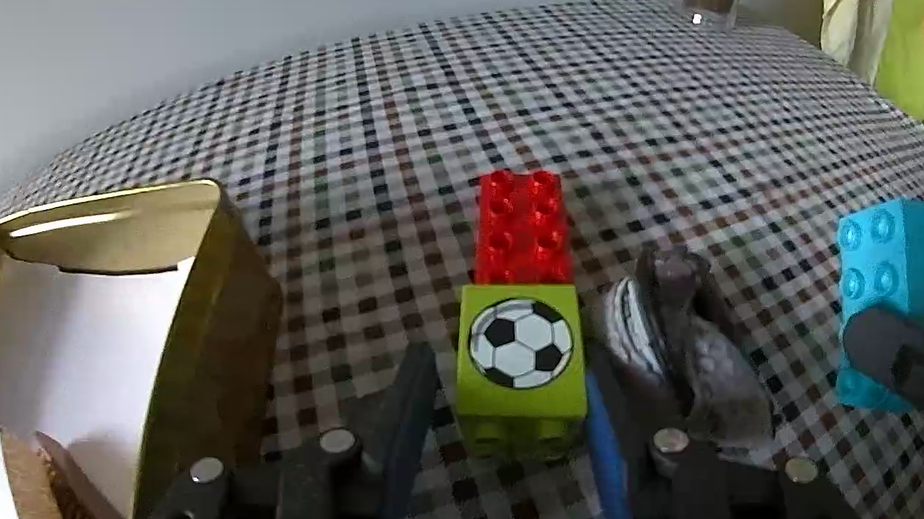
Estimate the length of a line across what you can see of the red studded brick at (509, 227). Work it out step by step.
Actual size ≈ 3.1 cm
Edges: (476, 227), (568, 227)
Size in the image = 568 − 476 = 92 px
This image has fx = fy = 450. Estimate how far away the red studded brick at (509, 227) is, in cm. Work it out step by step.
Distance from the camera = focal length × actual size / size in the image = 450 × 3.1 / 92 = 15.2 cm
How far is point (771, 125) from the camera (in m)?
0.243
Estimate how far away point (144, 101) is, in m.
0.268
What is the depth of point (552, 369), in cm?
10.6
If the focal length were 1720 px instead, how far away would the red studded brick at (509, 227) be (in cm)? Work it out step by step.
Distance from the camera = focal length × actual size / size in the image = 1720 × 3.1 / 92 = 58.0 cm
